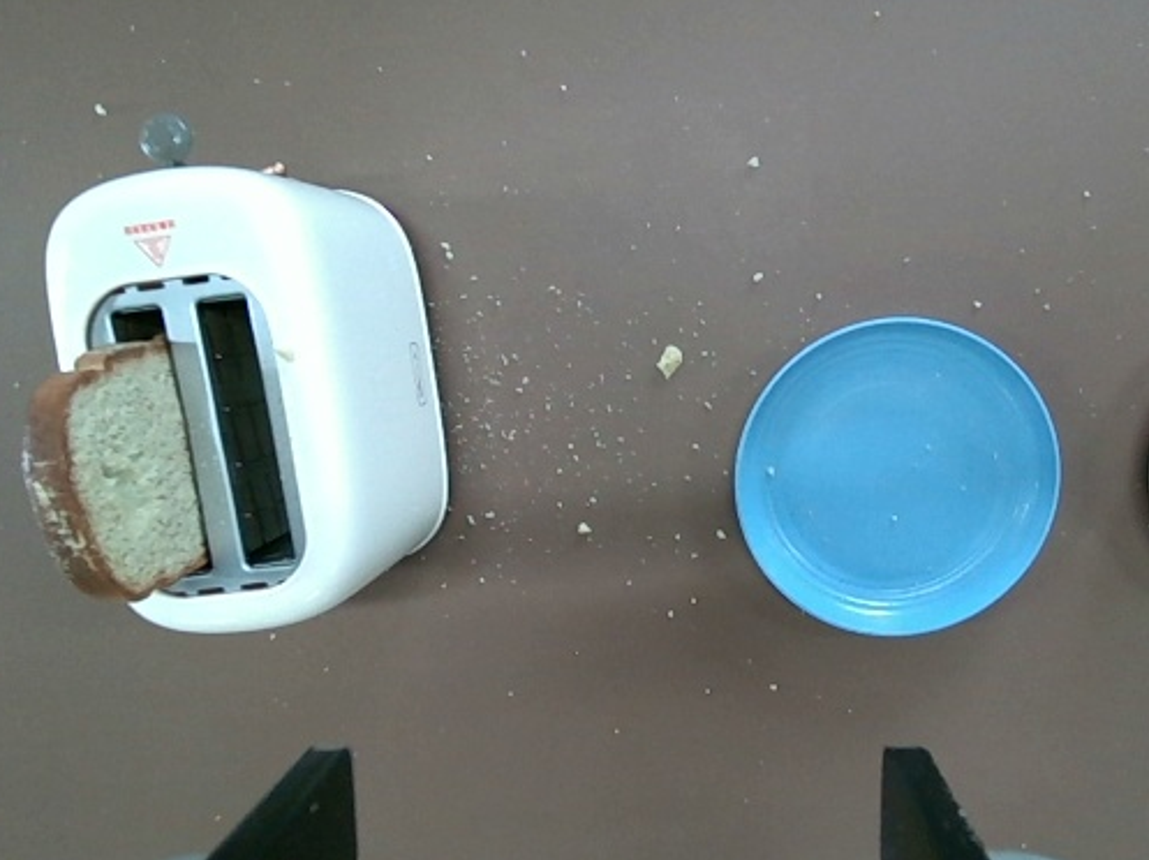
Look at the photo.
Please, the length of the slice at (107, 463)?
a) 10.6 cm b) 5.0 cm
a
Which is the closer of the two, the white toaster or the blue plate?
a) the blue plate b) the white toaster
b
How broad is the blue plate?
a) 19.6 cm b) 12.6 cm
a
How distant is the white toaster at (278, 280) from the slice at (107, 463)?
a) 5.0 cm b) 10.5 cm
b
